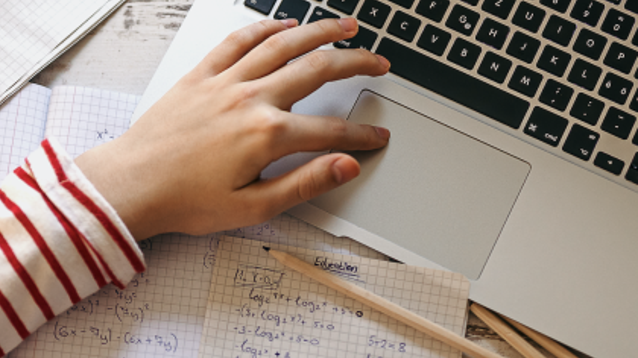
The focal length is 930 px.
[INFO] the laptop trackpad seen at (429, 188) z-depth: 557 mm
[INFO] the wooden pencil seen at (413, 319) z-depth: 559 mm
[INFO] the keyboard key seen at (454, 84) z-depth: 562 mm
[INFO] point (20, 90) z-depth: 592 mm
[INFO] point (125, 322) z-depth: 569 mm
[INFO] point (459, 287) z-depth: 555 mm
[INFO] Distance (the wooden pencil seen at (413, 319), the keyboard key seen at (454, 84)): 144 mm
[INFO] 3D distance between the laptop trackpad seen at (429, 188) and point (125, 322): 201 mm
